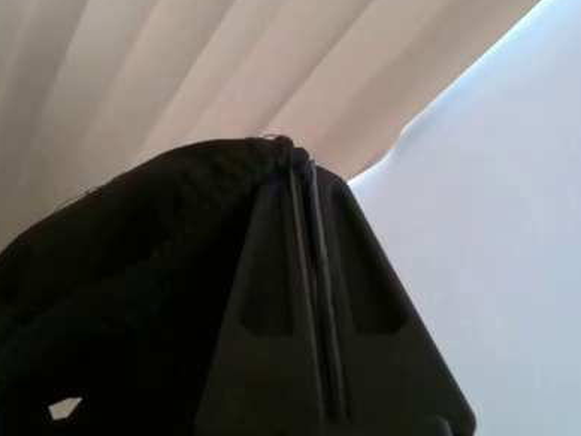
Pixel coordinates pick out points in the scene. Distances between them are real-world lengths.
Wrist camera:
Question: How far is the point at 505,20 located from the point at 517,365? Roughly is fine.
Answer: roughly 55 centimetres

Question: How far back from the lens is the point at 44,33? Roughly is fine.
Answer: roughly 76 centimetres

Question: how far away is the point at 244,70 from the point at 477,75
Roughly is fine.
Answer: roughly 42 centimetres

